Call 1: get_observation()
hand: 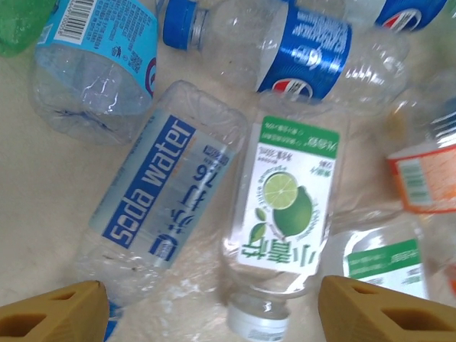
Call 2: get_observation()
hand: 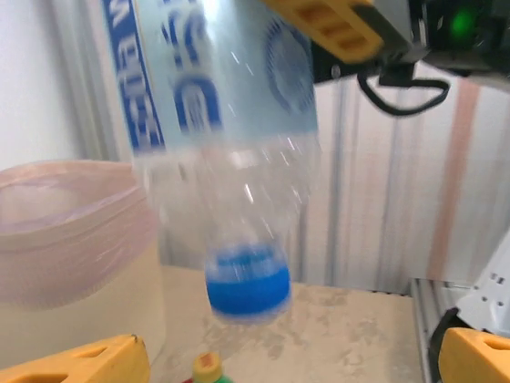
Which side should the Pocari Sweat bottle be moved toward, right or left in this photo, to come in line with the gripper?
right

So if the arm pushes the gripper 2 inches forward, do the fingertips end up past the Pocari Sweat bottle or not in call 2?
yes

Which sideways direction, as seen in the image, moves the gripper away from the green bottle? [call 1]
right

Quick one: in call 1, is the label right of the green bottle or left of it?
right

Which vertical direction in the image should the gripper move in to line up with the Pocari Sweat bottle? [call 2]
up

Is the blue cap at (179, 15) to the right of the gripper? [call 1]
no

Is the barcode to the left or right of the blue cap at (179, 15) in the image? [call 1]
left

